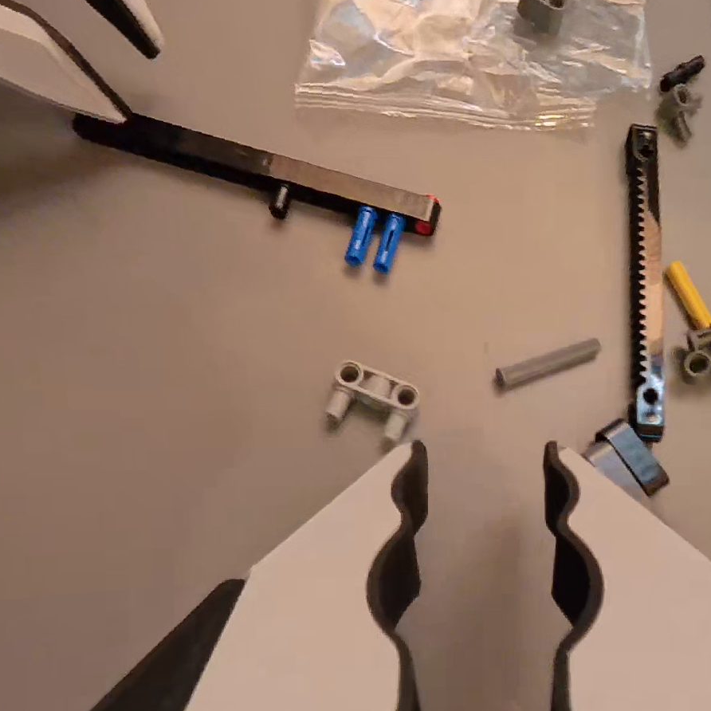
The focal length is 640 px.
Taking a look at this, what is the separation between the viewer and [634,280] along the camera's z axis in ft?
0.62

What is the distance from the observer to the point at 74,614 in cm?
16.2

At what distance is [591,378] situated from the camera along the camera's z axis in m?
0.18

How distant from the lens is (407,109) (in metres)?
0.22

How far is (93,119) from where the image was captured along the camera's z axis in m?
0.22

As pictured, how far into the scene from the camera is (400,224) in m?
0.20

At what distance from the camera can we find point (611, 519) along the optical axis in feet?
0.32

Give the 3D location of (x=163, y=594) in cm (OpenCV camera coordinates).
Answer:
(-4.7, 6.0, 16.2)

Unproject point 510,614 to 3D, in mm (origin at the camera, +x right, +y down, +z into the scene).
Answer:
(39, 66, 152)

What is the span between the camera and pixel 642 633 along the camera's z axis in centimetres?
7.2

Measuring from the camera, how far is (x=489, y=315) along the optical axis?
191 mm
